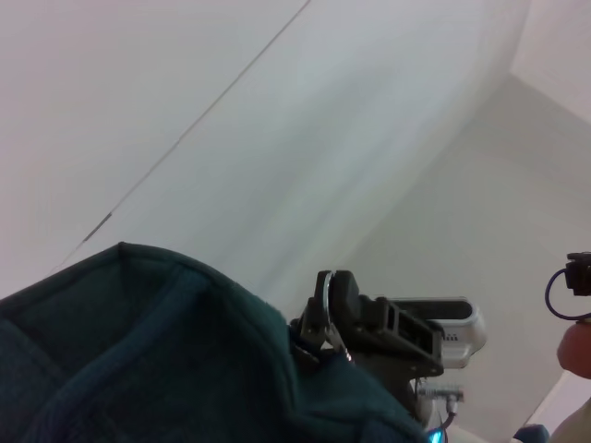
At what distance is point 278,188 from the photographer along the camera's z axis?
0.964 metres

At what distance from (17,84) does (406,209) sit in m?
1.418

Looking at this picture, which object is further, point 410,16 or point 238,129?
point 410,16

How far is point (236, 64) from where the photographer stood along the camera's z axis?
0.653 meters

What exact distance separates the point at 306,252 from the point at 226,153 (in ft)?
1.976

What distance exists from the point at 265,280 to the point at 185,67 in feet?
2.290

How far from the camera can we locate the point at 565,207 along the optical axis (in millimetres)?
1713

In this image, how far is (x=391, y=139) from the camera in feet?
4.193

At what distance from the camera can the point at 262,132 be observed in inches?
31.43

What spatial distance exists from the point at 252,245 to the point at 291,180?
0.146 metres

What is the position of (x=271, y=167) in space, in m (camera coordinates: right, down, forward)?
(-0.030, -0.090, 0.890)

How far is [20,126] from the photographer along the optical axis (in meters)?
0.479

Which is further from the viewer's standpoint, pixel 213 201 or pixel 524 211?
pixel 524 211

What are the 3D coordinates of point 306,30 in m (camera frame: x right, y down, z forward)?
(0.021, -0.248, 0.724)

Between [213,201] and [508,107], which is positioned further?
[508,107]

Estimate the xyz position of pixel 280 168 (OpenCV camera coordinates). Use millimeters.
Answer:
(-15, -92, 919)

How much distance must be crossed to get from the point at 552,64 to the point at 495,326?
0.785 meters

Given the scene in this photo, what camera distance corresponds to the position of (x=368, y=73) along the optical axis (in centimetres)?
95.2

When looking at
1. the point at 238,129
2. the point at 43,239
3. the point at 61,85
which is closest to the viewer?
the point at 61,85

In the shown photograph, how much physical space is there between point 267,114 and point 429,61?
0.510 m

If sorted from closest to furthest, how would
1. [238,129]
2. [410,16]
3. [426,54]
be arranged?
[238,129], [410,16], [426,54]

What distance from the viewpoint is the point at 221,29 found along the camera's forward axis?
597 mm

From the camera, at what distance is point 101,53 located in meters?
0.495
